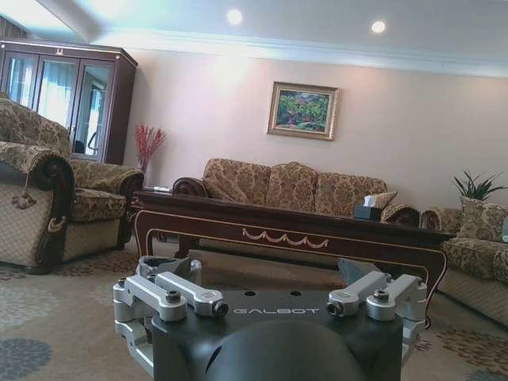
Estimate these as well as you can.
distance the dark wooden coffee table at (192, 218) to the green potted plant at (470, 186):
315.2 cm
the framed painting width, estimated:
75.8 cm
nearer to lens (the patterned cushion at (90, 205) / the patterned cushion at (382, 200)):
The patterned cushion at (90, 205)
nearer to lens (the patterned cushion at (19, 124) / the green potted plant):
The patterned cushion
